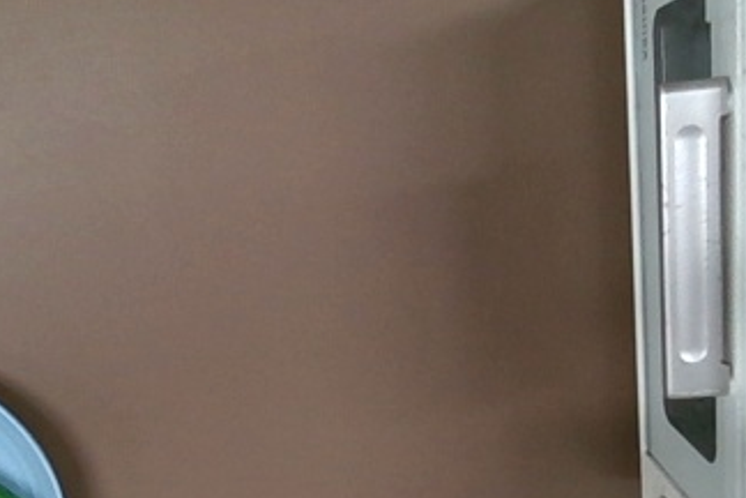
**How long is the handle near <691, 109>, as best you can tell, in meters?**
Estimated 0.132 m.

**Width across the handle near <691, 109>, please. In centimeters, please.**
2.4 cm

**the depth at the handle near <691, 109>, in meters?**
Roughly 0.357 m.

